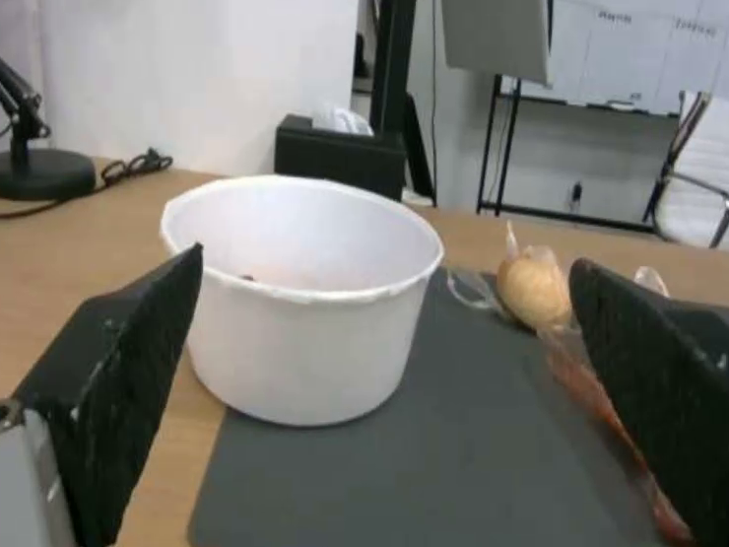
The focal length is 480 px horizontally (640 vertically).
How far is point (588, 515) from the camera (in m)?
0.319
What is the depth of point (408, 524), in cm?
29.6
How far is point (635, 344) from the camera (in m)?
0.100
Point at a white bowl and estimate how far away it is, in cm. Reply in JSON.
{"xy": [302, 303], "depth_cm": 29.6}
